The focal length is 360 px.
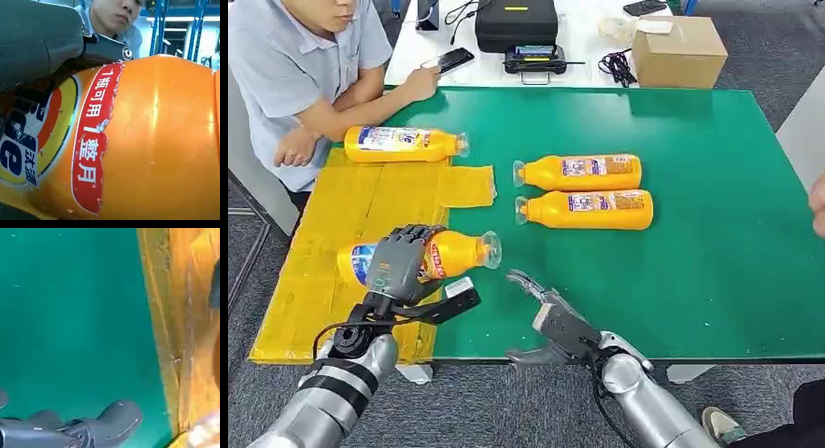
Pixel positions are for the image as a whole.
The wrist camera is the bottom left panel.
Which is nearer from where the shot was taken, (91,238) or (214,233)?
(91,238)

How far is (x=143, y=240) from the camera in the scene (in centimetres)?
29.8

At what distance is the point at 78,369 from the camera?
291 mm

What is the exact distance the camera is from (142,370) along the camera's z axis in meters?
0.357

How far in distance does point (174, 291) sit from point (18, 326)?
0.560 ft

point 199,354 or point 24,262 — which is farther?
point 199,354

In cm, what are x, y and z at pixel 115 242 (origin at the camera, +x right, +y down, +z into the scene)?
(0.4, -7.4, 27.6)

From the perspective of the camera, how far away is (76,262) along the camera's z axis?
254 mm

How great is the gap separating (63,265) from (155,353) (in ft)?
0.498

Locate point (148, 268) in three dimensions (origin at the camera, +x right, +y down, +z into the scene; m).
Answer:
(0.031, -0.060, 0.313)

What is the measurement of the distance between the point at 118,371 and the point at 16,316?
12.7 centimetres

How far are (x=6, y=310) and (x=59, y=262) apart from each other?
0.169 ft

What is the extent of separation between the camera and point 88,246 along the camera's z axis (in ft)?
0.844

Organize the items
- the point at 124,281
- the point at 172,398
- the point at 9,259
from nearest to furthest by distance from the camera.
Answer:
the point at 9,259, the point at 124,281, the point at 172,398

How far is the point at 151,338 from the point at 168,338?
0.088ft

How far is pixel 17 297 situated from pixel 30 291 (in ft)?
0.033

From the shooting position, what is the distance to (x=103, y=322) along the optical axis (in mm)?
294

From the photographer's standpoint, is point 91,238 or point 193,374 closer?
point 91,238

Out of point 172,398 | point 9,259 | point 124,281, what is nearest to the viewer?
point 9,259

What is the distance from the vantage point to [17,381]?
248 mm

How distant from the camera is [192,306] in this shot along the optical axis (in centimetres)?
37.8

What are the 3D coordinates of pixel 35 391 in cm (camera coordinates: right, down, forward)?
(-5.6, 4.0, 26.4)

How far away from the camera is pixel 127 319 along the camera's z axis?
0.315m
